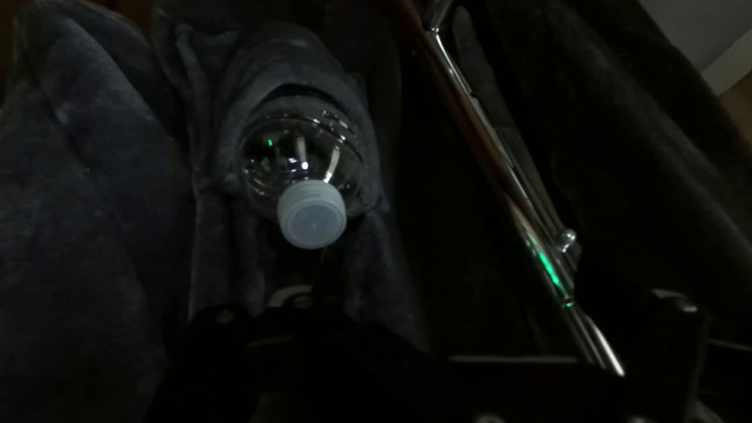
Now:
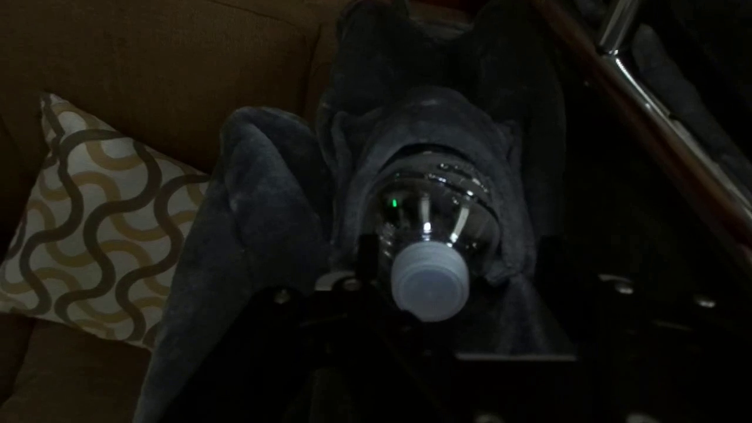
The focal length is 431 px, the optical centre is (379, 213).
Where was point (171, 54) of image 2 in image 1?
out of view
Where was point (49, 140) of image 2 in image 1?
out of view
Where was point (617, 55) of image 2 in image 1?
[437, 32]
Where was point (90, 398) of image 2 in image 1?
out of view
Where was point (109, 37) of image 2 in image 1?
out of view
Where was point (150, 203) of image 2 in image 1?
out of view
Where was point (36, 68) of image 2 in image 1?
out of view
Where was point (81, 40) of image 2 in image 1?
out of view
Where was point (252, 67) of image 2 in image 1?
out of view
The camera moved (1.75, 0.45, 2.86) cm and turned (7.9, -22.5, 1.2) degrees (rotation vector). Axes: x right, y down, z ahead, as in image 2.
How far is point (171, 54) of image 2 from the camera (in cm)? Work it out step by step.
Match in image 1: out of view, so can't triangulate
Estimated depth ≈ 70.8 cm
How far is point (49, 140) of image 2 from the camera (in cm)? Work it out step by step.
Match in image 1: out of view, so can't triangulate
Estimated depth ≈ 75.8 cm
